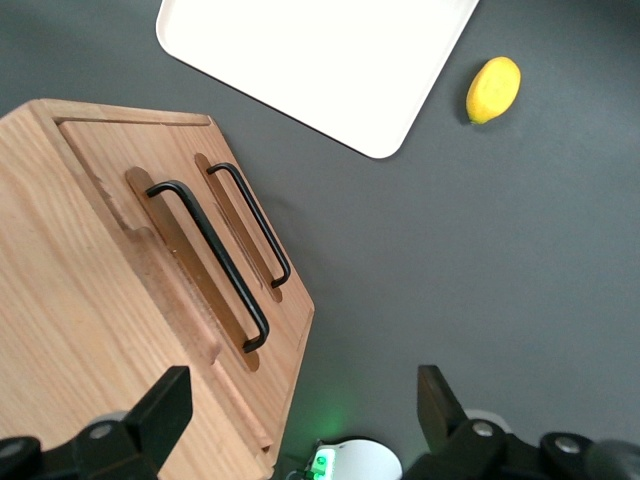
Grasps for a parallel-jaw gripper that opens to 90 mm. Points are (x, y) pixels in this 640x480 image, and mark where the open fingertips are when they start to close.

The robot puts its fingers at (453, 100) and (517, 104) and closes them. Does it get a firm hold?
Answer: Yes

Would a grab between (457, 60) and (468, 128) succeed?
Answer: No

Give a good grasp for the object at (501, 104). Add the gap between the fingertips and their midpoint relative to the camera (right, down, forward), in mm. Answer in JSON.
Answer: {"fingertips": [[483, 56], [485, 126]], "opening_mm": 89, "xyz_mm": [214, -199, 512]}

